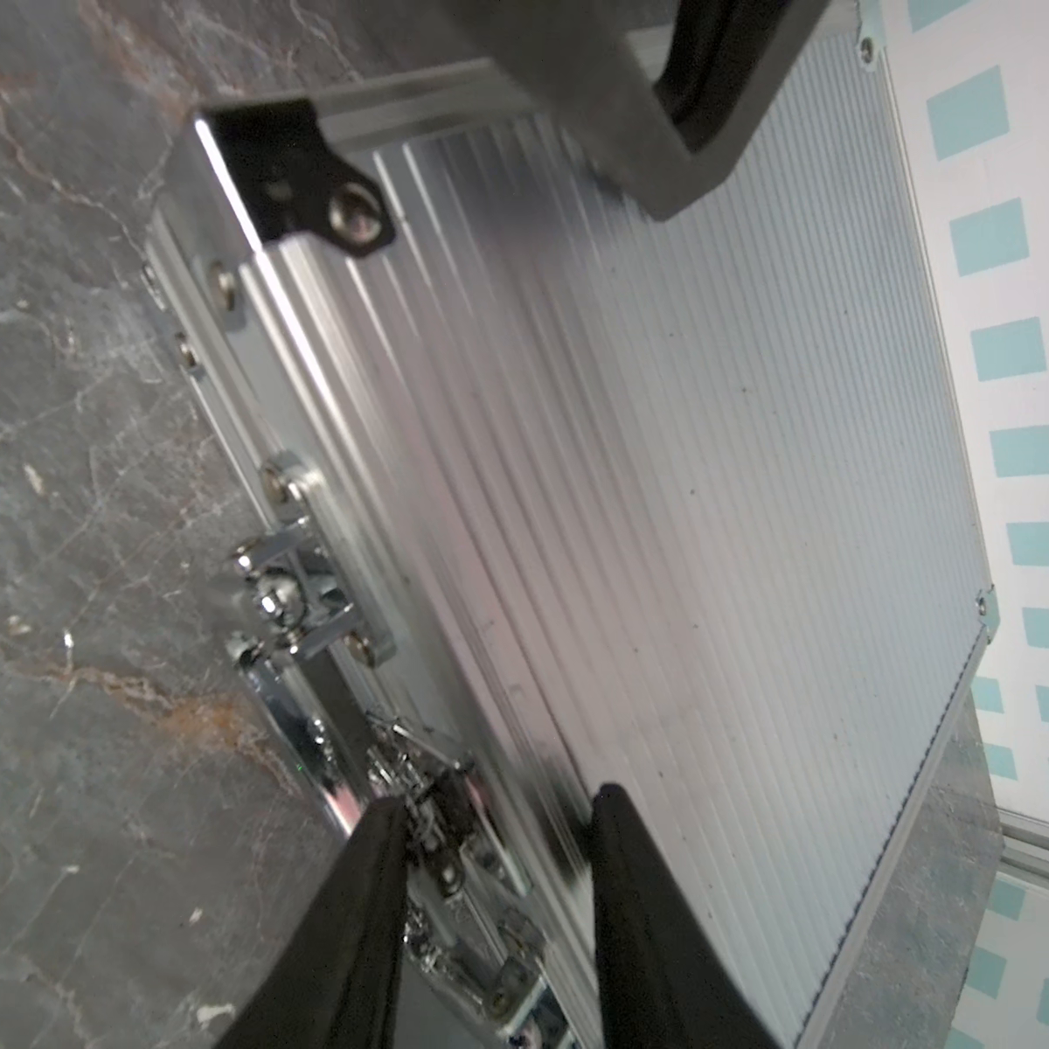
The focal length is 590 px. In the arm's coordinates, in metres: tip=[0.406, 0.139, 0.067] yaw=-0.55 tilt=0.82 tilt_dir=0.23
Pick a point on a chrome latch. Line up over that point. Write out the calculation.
Chrome latch: pixel (437, 803)
Spot straight below the gripper: (494, 843)
Error right in the picture ≈ -0.007 m
Error up in the picture ≈ 0.005 m
Picture right, in the arm's axes = (cos(yaw), sin(yaw)) = (cos(-0.55), sin(-0.55)) = (0.853, -0.523)
Picture up, in the arm's axes = (-sin(yaw), cos(yaw)) = (0.523, 0.853)
Move = error right × picture right + error up × picture up = -0.007 × (0.853, -0.523) + 0.005 × (0.523, 0.853) = (-0.003, 0.008) m
Target = tip + move = (0.406, 0.139) + (-0.003, 0.008) = (0.403, 0.147) m
Distance to move = √((-0.003)² + 0.008²) = 0.009 m
Lined up already (within 0.02 m)? 0.009 < 0.02, so yes
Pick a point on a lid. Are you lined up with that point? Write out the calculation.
Lid: pixel (710, 454)
Spot straight below the gripper: (494, 843)
Error right in the picture ≈ 0.051 m
Error up in the picture ≈ 0.064 m
Picture right, in the arm's axes = (cos(yaw), sin(yaw)) = (cos(-0.55), sin(-0.55)) = (0.853, -0.523)
Picture up, in the arm's axes = (-sin(yaw), cos(yaw)) = (0.523, 0.853)
Move = error right × picture right + error up × picture up = 0.051 × (0.853, -0.523) + 0.064 × (0.523, 0.853) = (0.077, 0.028) m
Target = tip + move = (0.406, 0.139) + (0.077, 0.028) = (0.483, 0.167) m
Distance to move = √(0.077² + 0.028²) = 0.082 m
Lined up (within 0.02 m)? 0.082 ≥ 0.02, so no
